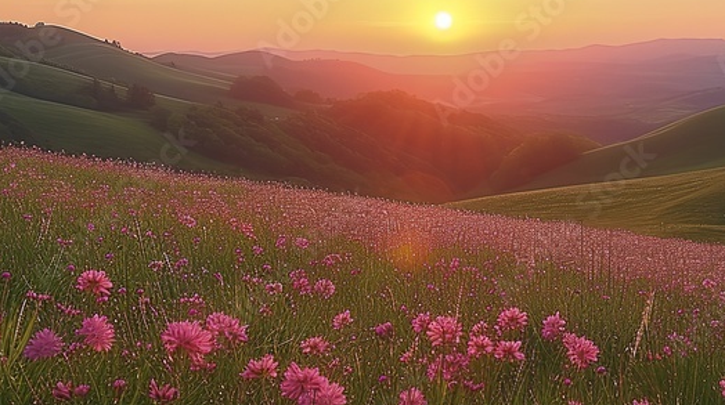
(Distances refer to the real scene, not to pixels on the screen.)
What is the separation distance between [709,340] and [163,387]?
4.12 m

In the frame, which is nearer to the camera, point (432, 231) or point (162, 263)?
point (162, 263)

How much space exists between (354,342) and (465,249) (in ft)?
17.9

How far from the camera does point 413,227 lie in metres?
11.5

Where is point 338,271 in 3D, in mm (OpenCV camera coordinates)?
(-214, 651, 6873)

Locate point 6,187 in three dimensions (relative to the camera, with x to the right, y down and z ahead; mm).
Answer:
(-4821, -209, 10288)

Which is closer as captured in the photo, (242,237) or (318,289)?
(318,289)

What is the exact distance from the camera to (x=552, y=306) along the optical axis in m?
6.41

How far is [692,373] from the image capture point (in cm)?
420

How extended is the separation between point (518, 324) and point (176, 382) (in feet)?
5.39

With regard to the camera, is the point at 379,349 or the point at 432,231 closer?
the point at 379,349

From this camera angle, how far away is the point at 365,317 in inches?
206

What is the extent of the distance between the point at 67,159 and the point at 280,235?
34.9 ft

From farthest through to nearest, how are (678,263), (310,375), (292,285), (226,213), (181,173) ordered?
(181,173)
(678,263)
(226,213)
(292,285)
(310,375)

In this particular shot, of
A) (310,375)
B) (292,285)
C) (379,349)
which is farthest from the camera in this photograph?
(292,285)

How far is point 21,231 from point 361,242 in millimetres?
3676

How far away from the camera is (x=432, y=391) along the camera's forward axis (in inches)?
116

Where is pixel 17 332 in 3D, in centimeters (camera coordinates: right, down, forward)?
(-154, 58, 340)

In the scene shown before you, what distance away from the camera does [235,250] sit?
7438mm

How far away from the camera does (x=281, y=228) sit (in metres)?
9.45

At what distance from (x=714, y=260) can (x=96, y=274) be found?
14591 mm

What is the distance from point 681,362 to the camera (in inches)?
170

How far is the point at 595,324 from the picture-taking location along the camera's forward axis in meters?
5.94
